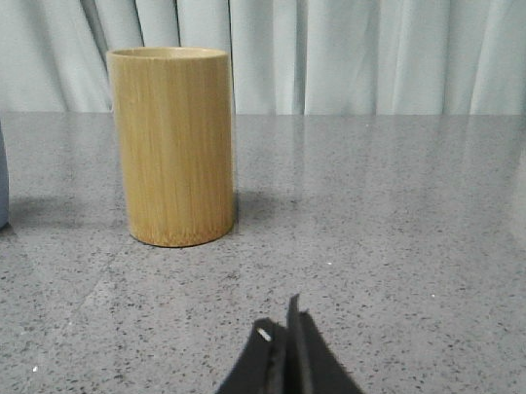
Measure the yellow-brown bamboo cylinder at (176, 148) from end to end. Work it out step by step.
Real span ≈ 14.9 cm
Opposite edges: (167, 48), (186, 245)
Span in pixels = √((186 - 167)² + (245 - 48)²) = 198 px
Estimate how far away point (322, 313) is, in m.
0.273
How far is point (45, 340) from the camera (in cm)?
25.3
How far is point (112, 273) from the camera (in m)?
0.314
